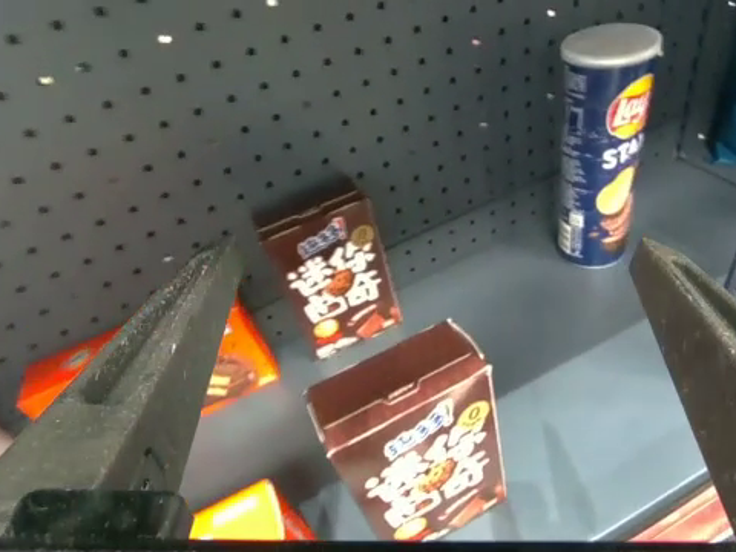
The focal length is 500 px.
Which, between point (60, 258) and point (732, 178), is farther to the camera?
point (732, 178)

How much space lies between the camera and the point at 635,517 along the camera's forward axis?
31.8 cm

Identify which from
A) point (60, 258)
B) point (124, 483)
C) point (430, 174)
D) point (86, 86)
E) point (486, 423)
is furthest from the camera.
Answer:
point (430, 174)

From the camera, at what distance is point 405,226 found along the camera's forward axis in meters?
0.489

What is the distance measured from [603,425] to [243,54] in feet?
1.230

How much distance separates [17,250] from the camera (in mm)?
366

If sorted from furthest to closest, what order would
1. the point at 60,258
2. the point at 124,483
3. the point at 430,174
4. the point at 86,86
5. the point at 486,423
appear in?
the point at 430,174 > the point at 60,258 > the point at 86,86 > the point at 486,423 > the point at 124,483

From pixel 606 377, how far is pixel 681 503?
0.105 metres

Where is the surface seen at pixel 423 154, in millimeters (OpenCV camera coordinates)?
(52, -110, 451)

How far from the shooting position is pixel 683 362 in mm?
95

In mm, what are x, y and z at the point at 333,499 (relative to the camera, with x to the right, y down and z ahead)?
(-25, 169, 378)

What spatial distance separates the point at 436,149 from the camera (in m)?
0.453

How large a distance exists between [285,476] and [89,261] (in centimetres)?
22.5

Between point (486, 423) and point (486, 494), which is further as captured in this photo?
point (486, 494)

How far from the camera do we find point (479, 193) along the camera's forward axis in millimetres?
499

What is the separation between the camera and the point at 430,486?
11.08 inches

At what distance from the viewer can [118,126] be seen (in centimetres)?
34.4

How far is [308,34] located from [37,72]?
0.170 metres

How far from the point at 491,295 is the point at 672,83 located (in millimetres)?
294

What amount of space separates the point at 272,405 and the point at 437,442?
0.771 ft

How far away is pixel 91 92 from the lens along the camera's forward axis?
325 mm

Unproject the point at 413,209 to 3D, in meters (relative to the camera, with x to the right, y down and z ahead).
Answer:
(0.045, -0.064, 0.482)
